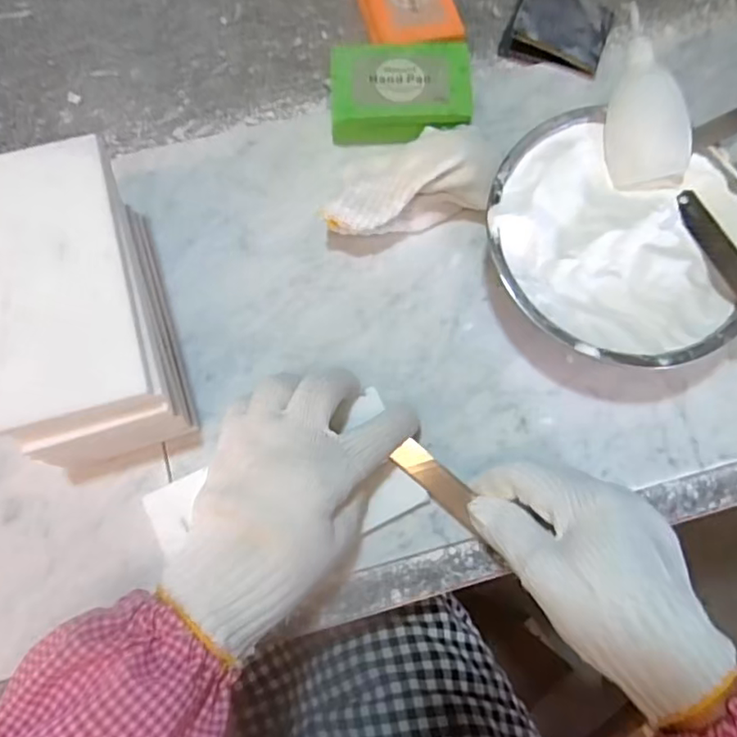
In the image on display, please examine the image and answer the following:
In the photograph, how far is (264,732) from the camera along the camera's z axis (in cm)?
43.6

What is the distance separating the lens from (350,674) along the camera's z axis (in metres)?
0.40

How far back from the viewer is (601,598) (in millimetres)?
268

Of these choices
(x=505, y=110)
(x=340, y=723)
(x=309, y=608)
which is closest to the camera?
(x=309, y=608)

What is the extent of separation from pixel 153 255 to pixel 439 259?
18.8 cm

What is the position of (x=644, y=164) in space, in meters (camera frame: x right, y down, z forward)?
(0.169, -0.125, 0.370)

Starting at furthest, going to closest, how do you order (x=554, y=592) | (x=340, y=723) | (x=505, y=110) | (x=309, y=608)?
(x=505, y=110), (x=340, y=723), (x=309, y=608), (x=554, y=592)

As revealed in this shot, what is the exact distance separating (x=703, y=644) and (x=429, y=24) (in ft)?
1.35

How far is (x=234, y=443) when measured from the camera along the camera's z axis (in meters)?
0.32

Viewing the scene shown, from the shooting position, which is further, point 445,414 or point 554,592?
point 445,414

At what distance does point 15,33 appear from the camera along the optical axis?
1.488ft

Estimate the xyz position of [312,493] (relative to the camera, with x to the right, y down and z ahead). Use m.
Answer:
(-0.027, 0.060, 0.287)

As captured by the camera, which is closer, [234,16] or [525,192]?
[525,192]

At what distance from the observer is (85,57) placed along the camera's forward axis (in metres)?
0.45

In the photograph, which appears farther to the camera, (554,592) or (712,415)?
(712,415)

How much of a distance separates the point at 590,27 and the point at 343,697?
51.2 centimetres

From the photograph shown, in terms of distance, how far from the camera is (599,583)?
270mm

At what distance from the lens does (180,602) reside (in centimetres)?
27.2

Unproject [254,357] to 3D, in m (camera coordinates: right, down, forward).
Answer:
(-0.072, -0.007, 0.377)

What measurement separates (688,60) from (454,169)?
231 mm

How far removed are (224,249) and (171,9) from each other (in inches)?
8.60

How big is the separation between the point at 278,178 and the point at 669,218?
0.823 ft

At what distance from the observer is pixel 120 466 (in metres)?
0.35
